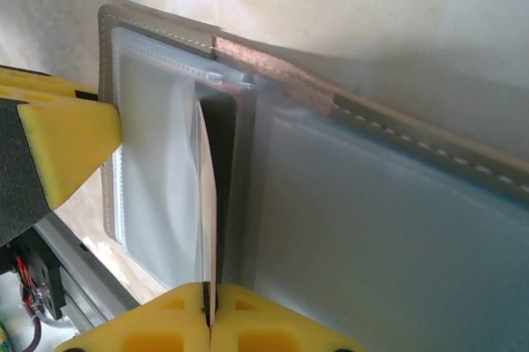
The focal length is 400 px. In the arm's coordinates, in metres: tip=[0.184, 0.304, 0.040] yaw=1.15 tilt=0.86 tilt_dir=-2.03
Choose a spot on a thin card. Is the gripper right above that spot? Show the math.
Thin card: at (212, 194)
Where the gripper would land: (283, 258)
Gap right in the image ≈ -0.022 m
Gap up in the image ≈ 0.014 m
Image right, in the arm's axes = (cos(yaw), sin(yaw)) = (cos(1.15), sin(1.15)) = (0.408, 0.913)
Image up, in the arm's axes = (-sin(yaw), cos(yaw)) = (-0.913, 0.408)
Move = gap right × image right + gap up × image up = -0.022 × (0.408, 0.913) + 0.014 × (-0.913, 0.408) = (-0.022, -0.014) m
New position = tip + move = (0.184, 0.304) + (-0.022, -0.014) = (0.162, 0.290) m
Length of the move = √((-0.022)² + (-0.014)²) = 0.026 m
Lined up (within 0.02 m)? 0.026 ≥ 0.02, so no
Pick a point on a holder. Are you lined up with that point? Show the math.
Holder: at (389, 252)
Where the gripper would land: (283, 258)
Gap right in the image ≈ 0.026 m
Gap up in the image ≈ 0.017 m
Image right, in the arm's axes = (cos(yaw), sin(yaw)) = (cos(1.15), sin(1.15)) = (0.408, 0.913)
Image up, in the arm's axes = (-sin(yaw), cos(yaw)) = (-0.913, 0.408)
Move = gap right × image right + gap up × image up = 0.026 × (0.408, 0.913) + 0.017 × (-0.913, 0.408) = (-0.005, 0.031) m
New position = tip + move = (0.184, 0.304) + (-0.005, 0.031) = (0.179, 0.335) m
Length of the move = √((-0.005)² + 0.031²) = 0.031 m
Lined up (within 0.02 m)? 0.031 ≥ 0.02, so no
